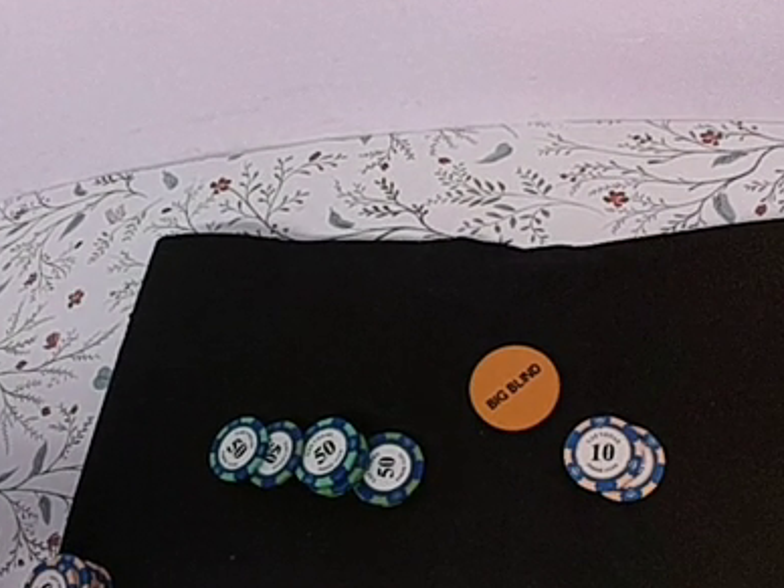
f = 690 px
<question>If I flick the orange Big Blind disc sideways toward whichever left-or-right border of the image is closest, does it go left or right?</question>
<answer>right</answer>
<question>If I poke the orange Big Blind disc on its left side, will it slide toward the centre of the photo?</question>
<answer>no</answer>
